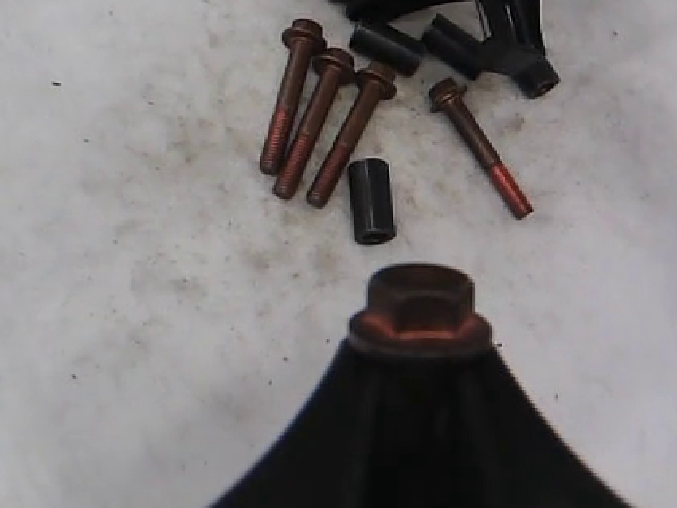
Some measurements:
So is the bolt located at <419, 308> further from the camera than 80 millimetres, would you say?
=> Yes.
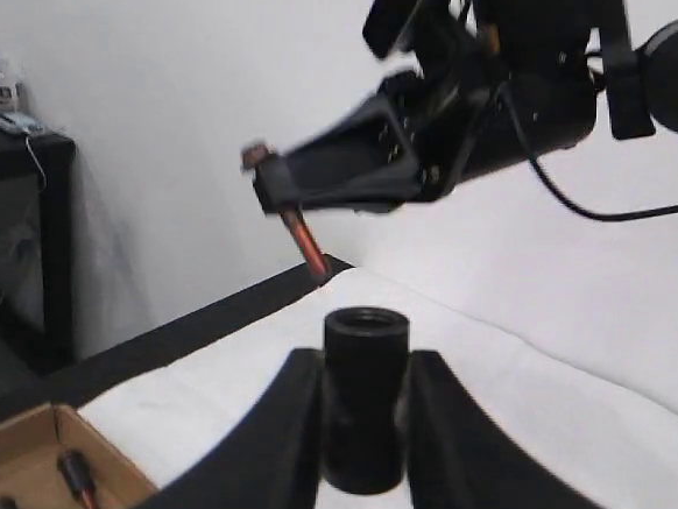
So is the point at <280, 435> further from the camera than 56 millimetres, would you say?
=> Yes.
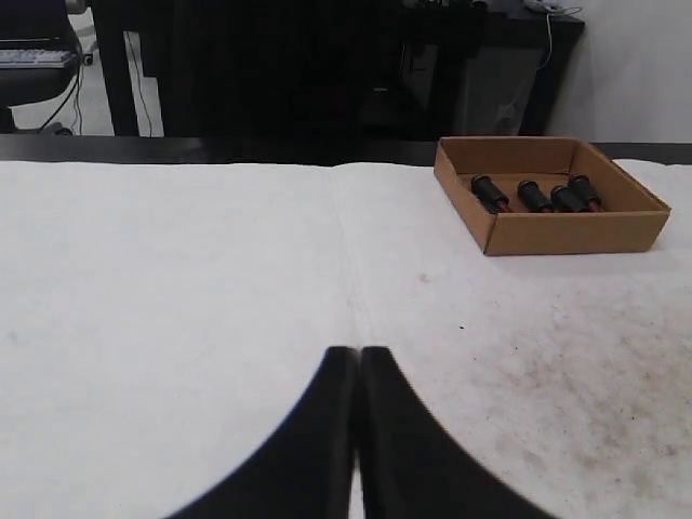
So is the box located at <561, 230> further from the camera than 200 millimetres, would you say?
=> Yes.
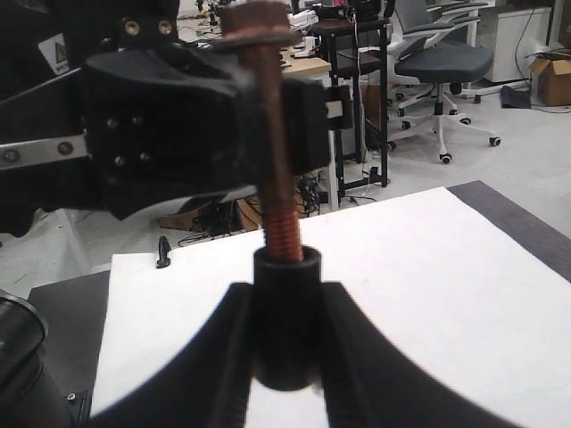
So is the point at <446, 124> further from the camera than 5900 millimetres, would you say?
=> No.
